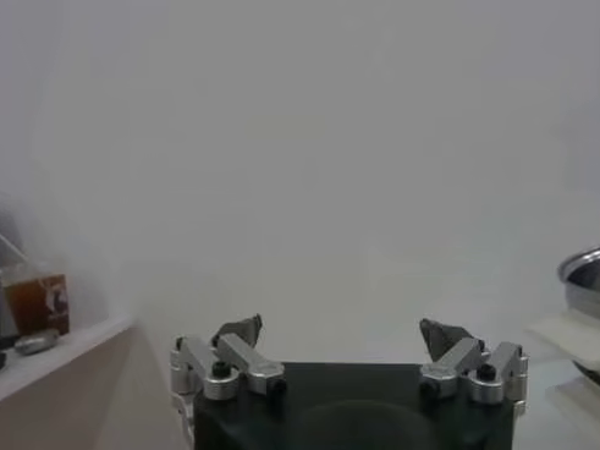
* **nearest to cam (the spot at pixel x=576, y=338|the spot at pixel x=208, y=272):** spot at pixel x=576, y=338
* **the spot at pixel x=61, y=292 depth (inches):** 26
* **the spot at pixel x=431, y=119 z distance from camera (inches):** 25
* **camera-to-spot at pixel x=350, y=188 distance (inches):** 26
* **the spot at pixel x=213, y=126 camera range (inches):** 27
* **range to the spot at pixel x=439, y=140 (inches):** 25
